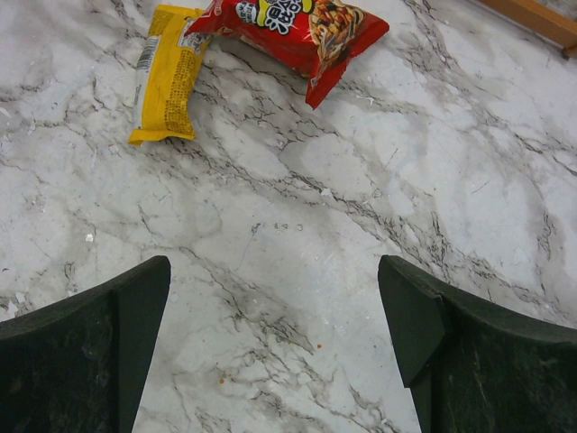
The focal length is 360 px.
What is the separation between the fingertips and the yellow packet?
20 centimetres
